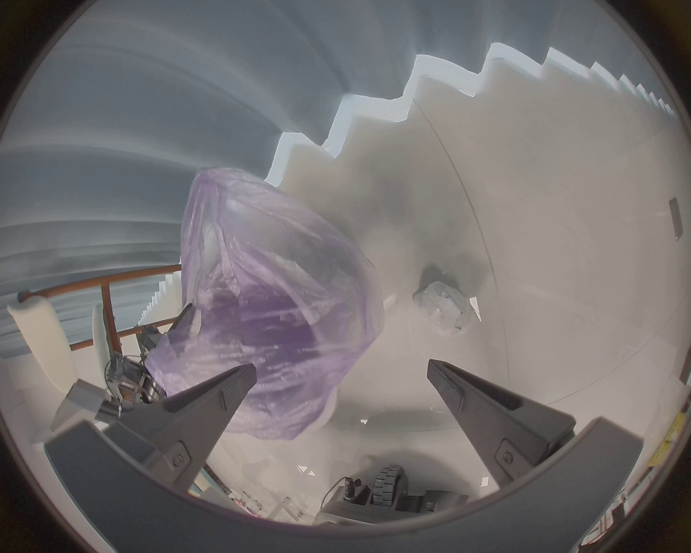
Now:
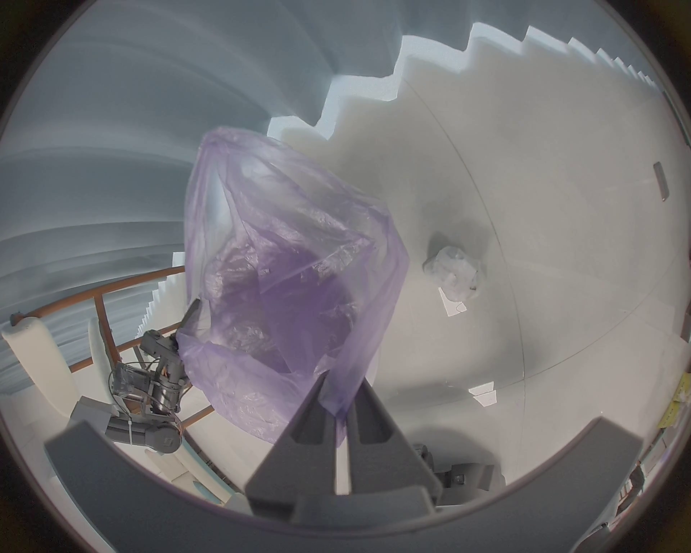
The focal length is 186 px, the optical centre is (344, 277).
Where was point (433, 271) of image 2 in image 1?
[421, 303]
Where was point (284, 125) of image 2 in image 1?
[294, 141]
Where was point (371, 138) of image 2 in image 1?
[374, 161]
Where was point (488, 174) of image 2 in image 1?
[491, 207]
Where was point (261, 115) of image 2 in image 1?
[272, 129]
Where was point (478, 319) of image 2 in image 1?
[465, 353]
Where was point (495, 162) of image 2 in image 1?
[500, 194]
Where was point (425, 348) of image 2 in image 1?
[409, 375]
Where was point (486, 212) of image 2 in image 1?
[484, 246]
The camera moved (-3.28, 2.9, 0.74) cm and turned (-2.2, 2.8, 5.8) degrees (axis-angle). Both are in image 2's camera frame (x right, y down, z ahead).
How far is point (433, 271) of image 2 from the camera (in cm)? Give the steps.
Match in image 1: (421, 303)
Lens distortion: small
Without the rotation = (421, 303) rotated by (2.2, -2.8, -5.8) degrees = (412, 288)
Parallax in x = 412 − 433 = -21 px
Pixels from centre = 412 − 344 = 68 px
Depth = (focal length × move right − pixels from centre × move ahead) ÷ parallax = (186 × (-3.28) − 68 × 0.74) ÷ (-21) = (-610.08 − 50.32) ÷ (-21) = -660.4 ÷ (-21) = 31.4 cm
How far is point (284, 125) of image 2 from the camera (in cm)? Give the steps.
Match in image 1: (294, 141)
Lens distortion: too large to triangulate
Depth by eye ≈ 36.0 cm
